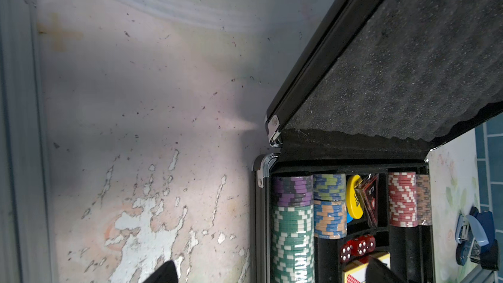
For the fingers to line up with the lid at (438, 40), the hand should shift 10.8 centimeters to the right.
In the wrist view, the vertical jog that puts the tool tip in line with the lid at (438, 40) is 8.4 centimeters up.
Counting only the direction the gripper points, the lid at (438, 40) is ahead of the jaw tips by 8.2 centimeters.
